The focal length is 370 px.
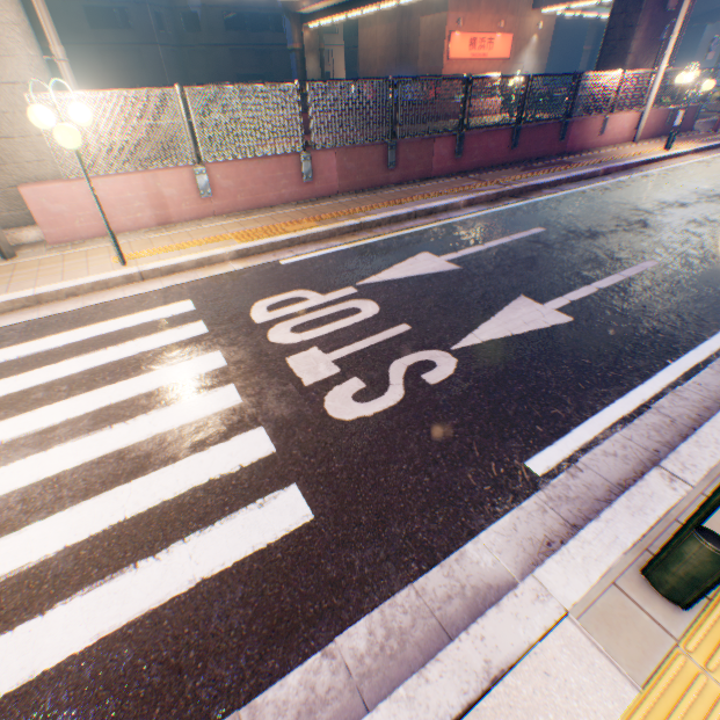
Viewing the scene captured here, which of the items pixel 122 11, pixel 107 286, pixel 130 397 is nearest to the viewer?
pixel 130 397

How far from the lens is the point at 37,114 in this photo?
486cm

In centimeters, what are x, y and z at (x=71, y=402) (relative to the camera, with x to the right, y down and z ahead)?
(-290, 43, 372)

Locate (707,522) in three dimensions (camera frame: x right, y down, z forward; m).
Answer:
(2.19, 1.02, 2.33)

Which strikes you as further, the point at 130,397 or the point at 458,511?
the point at 130,397

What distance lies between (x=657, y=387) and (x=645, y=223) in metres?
5.80

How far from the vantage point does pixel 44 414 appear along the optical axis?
3.59m

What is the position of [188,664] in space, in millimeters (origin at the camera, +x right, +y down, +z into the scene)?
(-927, 1647, 1994)

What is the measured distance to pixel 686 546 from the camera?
1.80 metres

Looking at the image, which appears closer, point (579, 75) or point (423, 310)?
point (423, 310)

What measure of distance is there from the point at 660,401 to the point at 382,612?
3.18 metres

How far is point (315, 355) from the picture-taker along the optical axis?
4.25 meters

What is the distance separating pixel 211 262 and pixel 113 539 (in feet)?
15.9

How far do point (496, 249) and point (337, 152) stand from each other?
460 cm

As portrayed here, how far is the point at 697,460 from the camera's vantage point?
2700mm

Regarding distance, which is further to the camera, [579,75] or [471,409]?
[579,75]

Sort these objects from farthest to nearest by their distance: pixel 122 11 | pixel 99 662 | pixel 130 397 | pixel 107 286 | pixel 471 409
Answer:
1. pixel 122 11
2. pixel 107 286
3. pixel 130 397
4. pixel 471 409
5. pixel 99 662

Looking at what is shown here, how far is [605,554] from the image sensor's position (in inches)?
86.2

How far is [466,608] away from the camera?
2158 millimetres

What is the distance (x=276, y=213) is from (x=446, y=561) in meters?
7.74

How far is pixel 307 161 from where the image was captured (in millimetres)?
8348

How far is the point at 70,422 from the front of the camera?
349 cm

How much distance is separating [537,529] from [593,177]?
1198 cm
